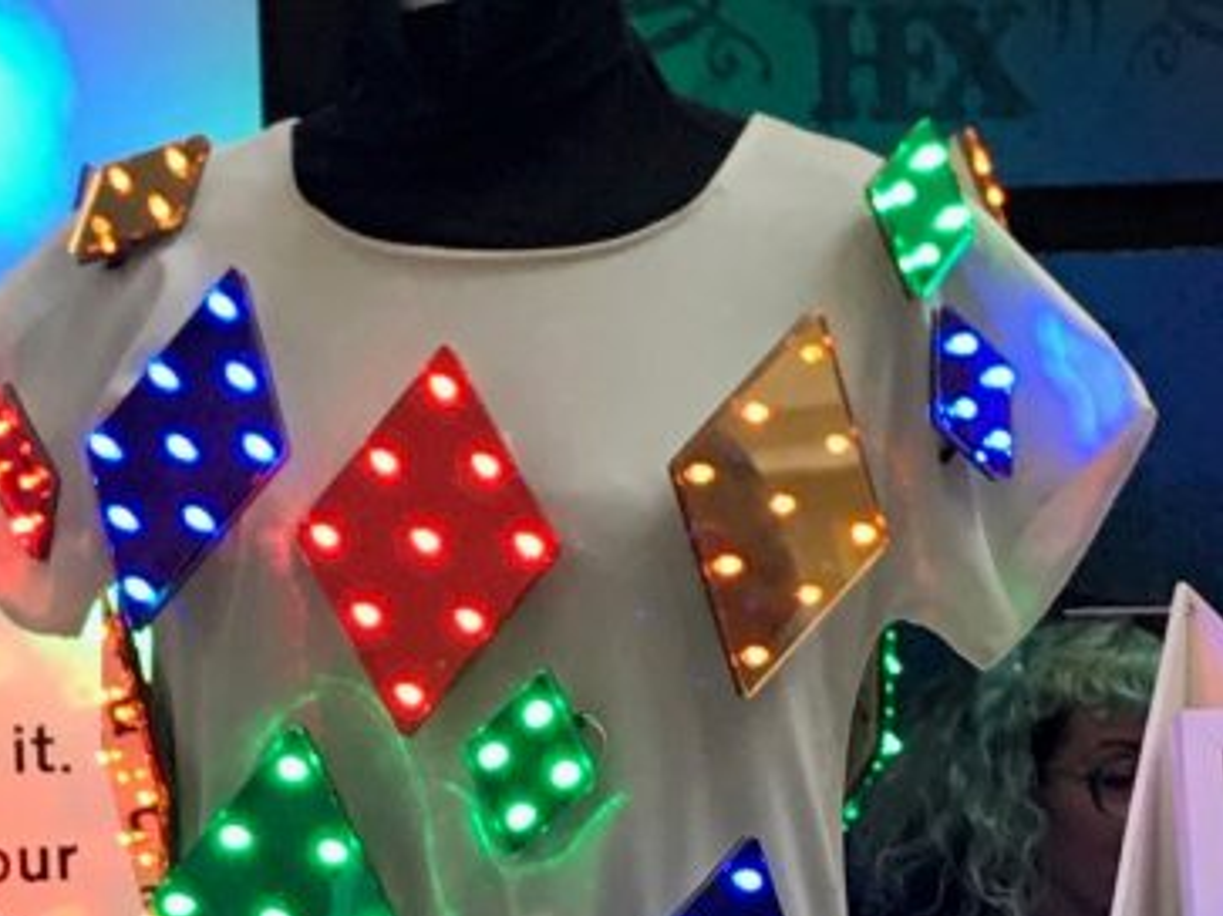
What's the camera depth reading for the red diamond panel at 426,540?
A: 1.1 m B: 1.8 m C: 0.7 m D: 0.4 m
B: 1.8 m
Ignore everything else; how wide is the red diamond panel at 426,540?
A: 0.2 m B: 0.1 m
B: 0.1 m
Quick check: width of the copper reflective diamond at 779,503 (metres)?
0.1 m.
